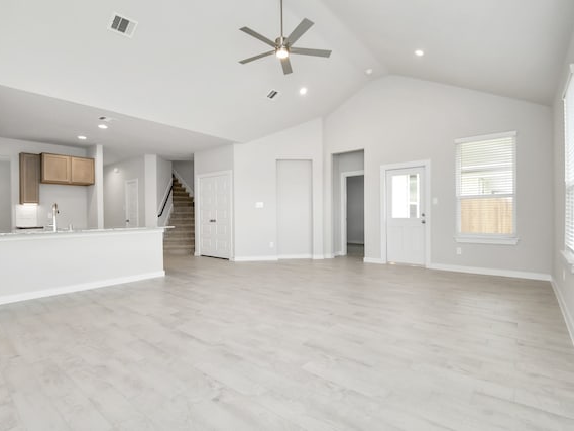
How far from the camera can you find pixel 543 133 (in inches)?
211

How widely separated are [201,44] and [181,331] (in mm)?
3793

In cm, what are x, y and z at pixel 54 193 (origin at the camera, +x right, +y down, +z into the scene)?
(-523, -50, 730)

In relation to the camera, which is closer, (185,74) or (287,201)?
(185,74)

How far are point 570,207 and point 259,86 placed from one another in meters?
4.82

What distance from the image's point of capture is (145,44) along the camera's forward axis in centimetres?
421

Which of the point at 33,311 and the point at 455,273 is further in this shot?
the point at 455,273

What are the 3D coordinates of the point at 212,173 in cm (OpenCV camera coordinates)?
(-188, -107, 820)

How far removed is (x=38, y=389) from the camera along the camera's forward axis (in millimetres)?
2113

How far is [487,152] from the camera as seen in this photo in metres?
5.92

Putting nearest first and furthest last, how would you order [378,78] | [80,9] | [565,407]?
[565,407] → [80,9] → [378,78]

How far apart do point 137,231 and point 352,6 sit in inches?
189

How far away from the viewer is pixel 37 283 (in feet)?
14.6

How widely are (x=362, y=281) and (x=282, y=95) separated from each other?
12.7 ft

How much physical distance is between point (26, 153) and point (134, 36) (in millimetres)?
4476

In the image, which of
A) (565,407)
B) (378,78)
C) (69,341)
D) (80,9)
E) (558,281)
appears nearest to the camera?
(565,407)

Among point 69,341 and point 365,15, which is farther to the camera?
point 365,15

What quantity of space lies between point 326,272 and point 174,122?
156 inches

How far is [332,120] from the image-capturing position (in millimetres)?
7982

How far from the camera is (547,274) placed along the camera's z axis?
539 centimetres

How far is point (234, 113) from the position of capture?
21.2 feet

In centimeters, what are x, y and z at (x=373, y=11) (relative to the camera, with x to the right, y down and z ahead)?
(116, -273, 438)

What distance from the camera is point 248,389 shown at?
2.11 metres
